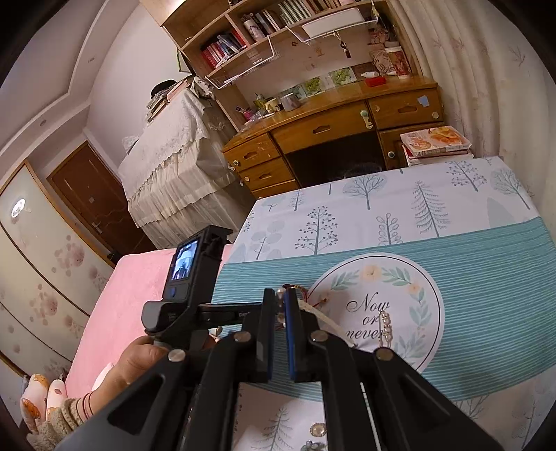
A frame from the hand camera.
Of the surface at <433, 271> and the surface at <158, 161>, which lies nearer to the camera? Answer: The nearer one is the surface at <433, 271>.
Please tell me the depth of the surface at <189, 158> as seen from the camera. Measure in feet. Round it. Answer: Around 4 ft.
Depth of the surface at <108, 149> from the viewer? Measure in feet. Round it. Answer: That's 7 ft.
